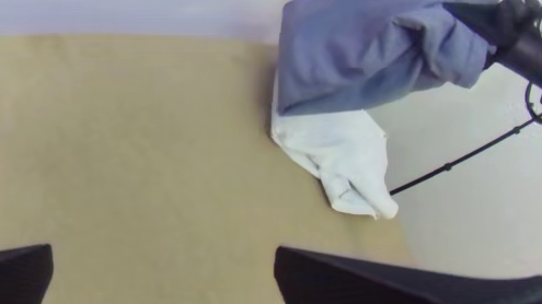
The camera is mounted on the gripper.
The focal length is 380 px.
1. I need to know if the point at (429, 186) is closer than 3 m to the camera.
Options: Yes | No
Yes
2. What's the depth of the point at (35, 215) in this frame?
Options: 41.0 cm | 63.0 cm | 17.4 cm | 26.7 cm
26.7 cm
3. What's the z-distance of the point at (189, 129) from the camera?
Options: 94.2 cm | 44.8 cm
44.8 cm
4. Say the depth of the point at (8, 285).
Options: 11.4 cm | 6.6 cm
6.6 cm
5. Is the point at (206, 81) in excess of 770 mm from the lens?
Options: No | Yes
No
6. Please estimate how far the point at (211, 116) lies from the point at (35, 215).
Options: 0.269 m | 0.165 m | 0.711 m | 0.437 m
0.269 m
